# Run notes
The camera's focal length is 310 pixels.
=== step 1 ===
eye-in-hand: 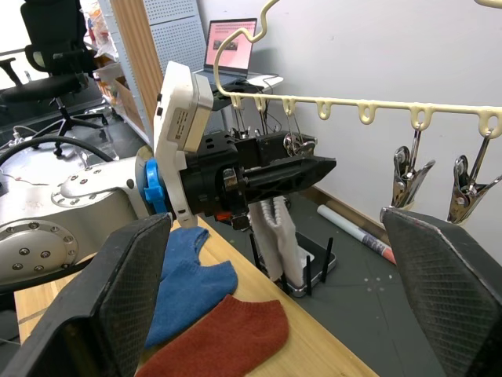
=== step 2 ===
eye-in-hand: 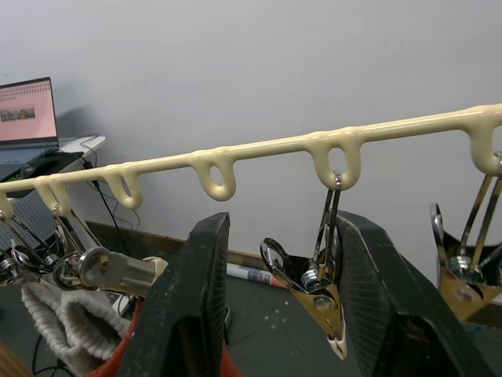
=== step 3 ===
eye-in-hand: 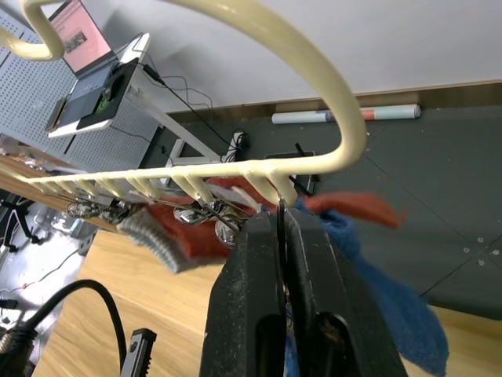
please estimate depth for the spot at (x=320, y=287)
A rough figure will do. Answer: 63 mm.
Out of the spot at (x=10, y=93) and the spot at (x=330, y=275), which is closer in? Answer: The spot at (x=330, y=275).
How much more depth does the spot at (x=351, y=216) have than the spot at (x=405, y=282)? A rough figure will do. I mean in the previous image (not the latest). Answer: 28 mm.
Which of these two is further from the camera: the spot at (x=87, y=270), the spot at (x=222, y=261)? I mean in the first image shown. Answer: The spot at (x=222, y=261).
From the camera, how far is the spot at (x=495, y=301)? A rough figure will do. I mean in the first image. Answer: 58 mm.
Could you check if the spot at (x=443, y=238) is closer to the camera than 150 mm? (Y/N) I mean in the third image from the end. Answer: Y.
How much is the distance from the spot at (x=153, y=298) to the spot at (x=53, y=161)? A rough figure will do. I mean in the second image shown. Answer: 1087 mm.
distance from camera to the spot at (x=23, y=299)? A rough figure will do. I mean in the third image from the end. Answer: 440 mm.
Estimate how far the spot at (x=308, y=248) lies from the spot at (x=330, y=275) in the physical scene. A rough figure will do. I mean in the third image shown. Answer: 9 mm.
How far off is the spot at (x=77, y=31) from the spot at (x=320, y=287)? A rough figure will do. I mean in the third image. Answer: 1392 mm.
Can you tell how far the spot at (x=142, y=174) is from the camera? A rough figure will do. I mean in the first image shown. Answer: 217 mm.
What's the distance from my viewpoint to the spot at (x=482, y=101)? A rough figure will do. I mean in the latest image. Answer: 976 mm.
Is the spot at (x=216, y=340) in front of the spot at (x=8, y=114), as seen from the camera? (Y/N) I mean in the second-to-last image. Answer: Y.
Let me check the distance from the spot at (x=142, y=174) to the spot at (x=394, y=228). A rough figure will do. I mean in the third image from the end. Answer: 173 mm.
